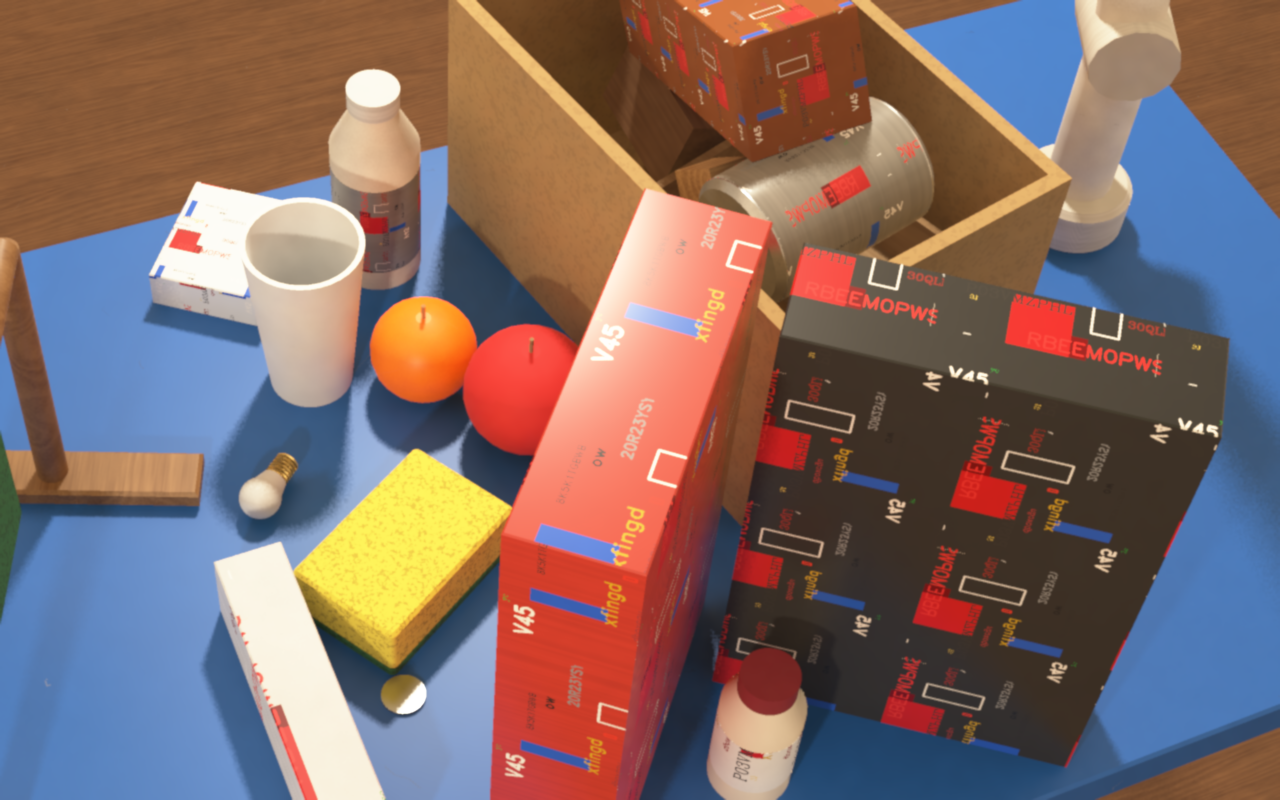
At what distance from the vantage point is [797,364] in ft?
3.030

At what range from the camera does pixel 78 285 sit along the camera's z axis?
4.170ft

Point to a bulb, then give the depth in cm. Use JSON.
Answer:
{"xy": [267, 488], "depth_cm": 116.3}

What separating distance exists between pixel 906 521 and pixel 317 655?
0.305 meters

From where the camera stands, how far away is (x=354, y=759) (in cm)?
103.8

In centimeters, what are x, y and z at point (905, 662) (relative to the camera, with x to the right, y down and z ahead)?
(13.3, 13.2, 107.7)

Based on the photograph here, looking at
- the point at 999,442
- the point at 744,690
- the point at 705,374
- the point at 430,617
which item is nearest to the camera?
the point at 705,374

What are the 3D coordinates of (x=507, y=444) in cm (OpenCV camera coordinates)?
(-7.3, 2.5, 118.6)

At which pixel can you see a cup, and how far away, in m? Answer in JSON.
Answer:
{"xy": [306, 314], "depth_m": 1.152}

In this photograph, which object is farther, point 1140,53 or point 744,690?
point 1140,53

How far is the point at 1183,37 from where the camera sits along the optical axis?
262.9 centimetres

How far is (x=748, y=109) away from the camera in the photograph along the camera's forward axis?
110.2 cm

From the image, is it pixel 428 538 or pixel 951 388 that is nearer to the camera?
pixel 951 388

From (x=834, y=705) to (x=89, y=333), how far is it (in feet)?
1.587

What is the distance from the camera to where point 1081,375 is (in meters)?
0.911

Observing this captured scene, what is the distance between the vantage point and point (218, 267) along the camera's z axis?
4.114 ft

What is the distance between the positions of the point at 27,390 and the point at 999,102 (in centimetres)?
67.3

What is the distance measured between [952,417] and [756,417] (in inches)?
8.40

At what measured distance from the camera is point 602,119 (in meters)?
1.362
